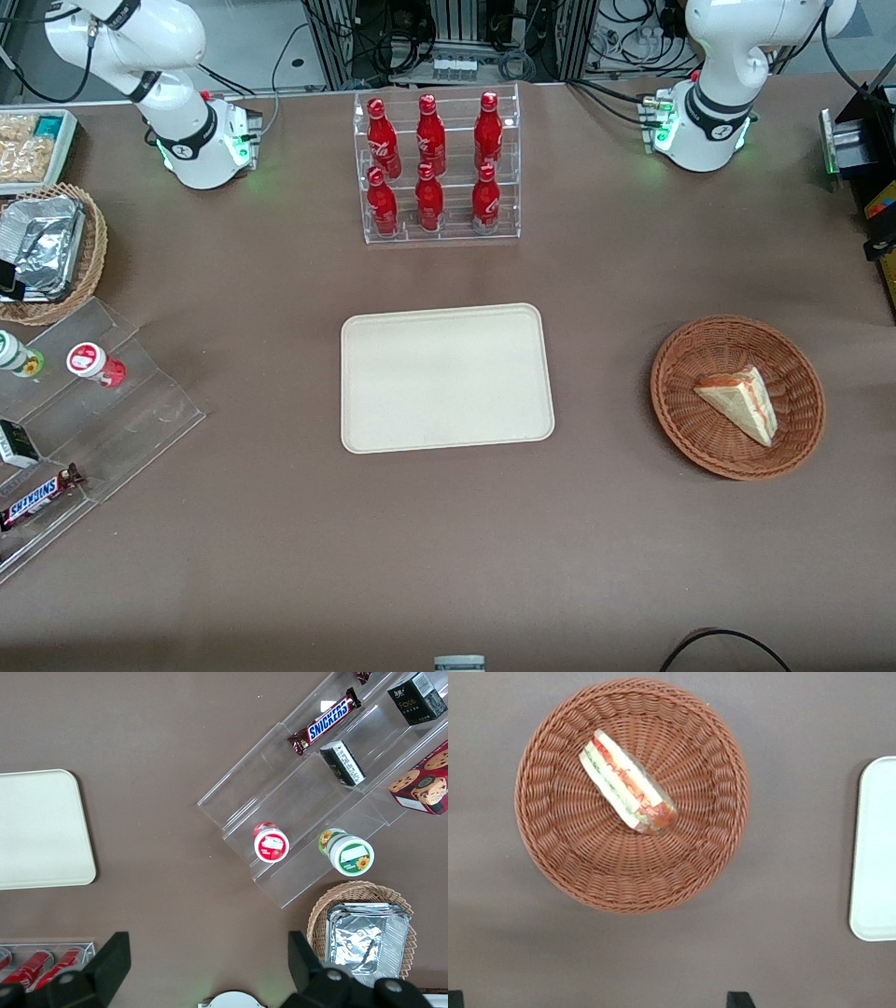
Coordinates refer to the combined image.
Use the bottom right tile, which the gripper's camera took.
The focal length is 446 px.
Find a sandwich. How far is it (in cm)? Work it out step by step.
Pixel: (627, 783)
Endpoints: (607, 801), (642, 769)
Size in pixels = √((642 - 607)² + (801 - 769)²) = 47 px
Physical size ≈ 5.5 cm
Depth = focal length · physical size / size in pixels = 446 · 5.5 / 47 = 52.2 cm
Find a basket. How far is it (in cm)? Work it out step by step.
Pixel: (561, 850)
Endpoints: (515, 795), (748, 795)
Size in pixels = 748 - 515 = 233 px
Physical size ≈ 29.2 cm
Depth = focal length · physical size / size in pixels = 446 · 29.2 / 233 = 55.9 cm
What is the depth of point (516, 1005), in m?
0.675
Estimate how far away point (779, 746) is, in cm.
59.9
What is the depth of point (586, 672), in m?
0.576
